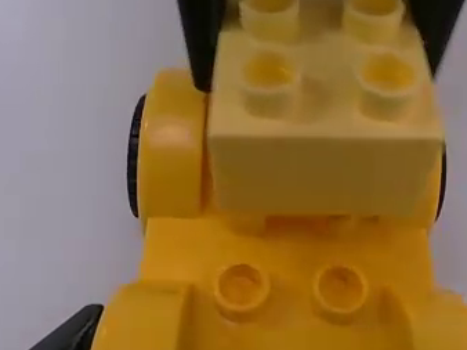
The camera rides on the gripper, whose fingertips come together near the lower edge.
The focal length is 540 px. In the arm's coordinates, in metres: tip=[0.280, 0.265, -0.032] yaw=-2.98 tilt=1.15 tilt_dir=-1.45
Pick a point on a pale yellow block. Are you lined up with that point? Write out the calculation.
Pale yellow block: at (326, 150)
Going straight down, the gripper lands at: (290, 334)
Gap right in the picture: about 0.002 m
Gap up in the picture: about 0.013 m
Picture right, in the arm's axes = (cos(yaw), sin(yaw)) = (cos(-2.98), sin(-2.98)) = (-0.987, -0.161)
Picture up, in the arm's axes = (-sin(yaw), cos(yaw)) = (0.161, -0.987)
Move = gap right * picture right + gap up * picture up = 0.002 * (-0.987, -0.161) + 0.013 * (0.161, -0.987) = (0.000, -0.013) m
Target = tip + move = (0.280, 0.265) + (0.000, -0.013) = (0.280, 0.252) m
Distance to move = sqrt(0.000^2 + (-0.013)^2) = 0.013 m
Lined up (within 0.02 m)? 0.013 < 0.02, so yes
